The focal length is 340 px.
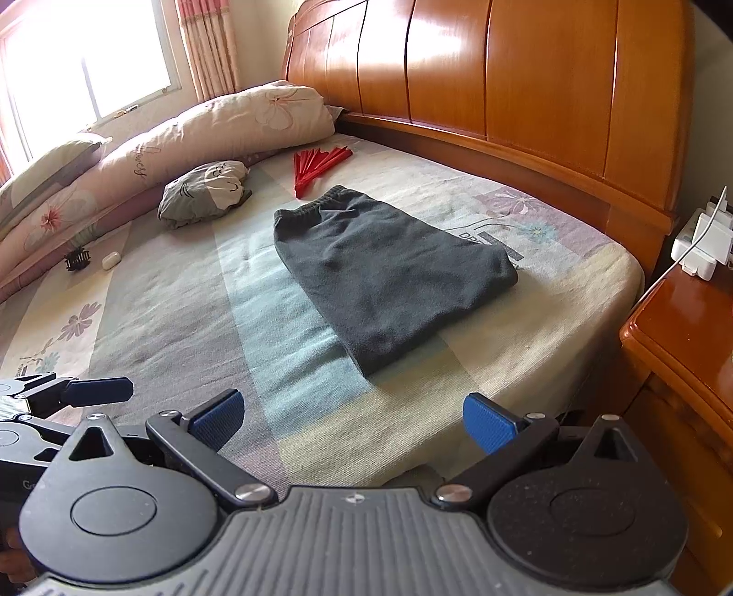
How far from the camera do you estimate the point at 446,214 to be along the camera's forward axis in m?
0.479

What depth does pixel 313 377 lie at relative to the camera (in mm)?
308

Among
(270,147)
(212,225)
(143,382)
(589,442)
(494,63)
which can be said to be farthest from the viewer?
(270,147)

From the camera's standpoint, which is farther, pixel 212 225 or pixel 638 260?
pixel 212 225

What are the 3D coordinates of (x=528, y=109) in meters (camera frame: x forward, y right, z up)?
(0.429, 0.282, 0.334)

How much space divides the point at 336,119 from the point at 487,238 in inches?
32.25

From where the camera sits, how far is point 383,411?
10.61 inches

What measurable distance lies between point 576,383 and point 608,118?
1.167 feet

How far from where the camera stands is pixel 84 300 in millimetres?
530

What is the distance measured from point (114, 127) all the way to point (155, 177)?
6.062 ft

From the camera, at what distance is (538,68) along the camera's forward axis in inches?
14.60

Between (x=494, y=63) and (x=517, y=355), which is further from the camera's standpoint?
(x=494, y=63)

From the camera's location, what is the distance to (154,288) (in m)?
0.495

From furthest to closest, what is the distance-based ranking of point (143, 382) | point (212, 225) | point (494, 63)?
point (212, 225) → point (494, 63) → point (143, 382)

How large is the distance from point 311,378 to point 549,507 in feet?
0.904

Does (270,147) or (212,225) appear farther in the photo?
(270,147)

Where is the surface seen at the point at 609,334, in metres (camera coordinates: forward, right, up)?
(0.308, 0.287, -0.021)

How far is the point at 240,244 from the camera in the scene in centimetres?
54.0

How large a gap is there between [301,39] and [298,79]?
206 millimetres

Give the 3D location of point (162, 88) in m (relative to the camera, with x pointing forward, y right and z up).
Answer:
(1.823, -1.427, 1.686)

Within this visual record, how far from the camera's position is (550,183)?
0.450 m

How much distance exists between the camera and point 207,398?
312 millimetres

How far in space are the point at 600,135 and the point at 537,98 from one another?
0.127 meters
